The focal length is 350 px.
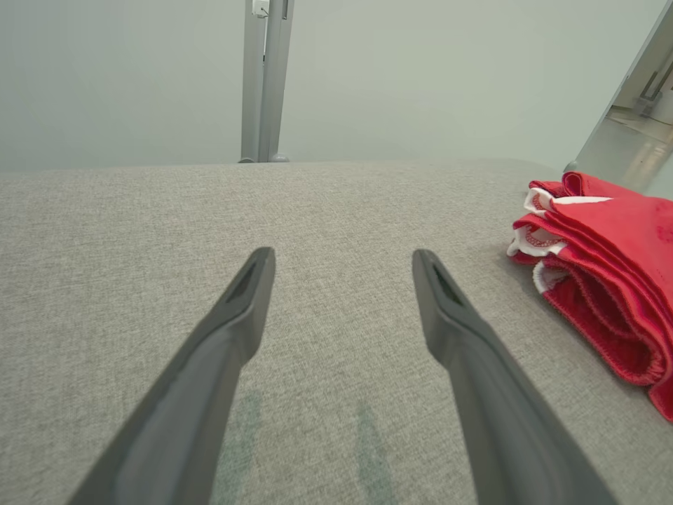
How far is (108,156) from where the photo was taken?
514mm

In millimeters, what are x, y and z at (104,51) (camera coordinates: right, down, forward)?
(-315, -273, 434)

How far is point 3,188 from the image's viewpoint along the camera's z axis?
0.224m

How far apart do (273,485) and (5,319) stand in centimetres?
13.4

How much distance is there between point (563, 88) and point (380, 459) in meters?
1.074

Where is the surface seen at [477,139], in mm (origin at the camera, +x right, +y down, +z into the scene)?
(359, -286, 861)

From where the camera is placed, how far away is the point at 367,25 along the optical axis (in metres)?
0.576

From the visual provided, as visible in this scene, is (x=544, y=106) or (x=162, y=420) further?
(x=544, y=106)

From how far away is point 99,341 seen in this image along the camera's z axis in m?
0.142

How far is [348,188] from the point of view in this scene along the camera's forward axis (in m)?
0.312

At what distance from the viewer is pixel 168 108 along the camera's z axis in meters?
0.512

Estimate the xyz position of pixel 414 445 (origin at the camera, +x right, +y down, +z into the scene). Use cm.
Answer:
(3.1, 7.7, 13.8)

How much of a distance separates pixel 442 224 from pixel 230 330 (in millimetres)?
238

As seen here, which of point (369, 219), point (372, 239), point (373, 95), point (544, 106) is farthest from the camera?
point (544, 106)

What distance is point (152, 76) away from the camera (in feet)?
1.567

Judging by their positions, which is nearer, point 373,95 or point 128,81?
point 128,81

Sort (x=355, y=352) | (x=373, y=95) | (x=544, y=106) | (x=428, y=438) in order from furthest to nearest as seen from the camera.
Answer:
(x=544, y=106), (x=373, y=95), (x=355, y=352), (x=428, y=438)

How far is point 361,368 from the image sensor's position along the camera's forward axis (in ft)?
0.522

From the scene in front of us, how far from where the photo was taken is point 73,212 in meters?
0.209

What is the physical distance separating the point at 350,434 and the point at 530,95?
97.5 centimetres

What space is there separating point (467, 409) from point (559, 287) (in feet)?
0.641

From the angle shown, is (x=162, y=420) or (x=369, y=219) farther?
(x=369, y=219)

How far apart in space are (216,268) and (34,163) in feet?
1.618
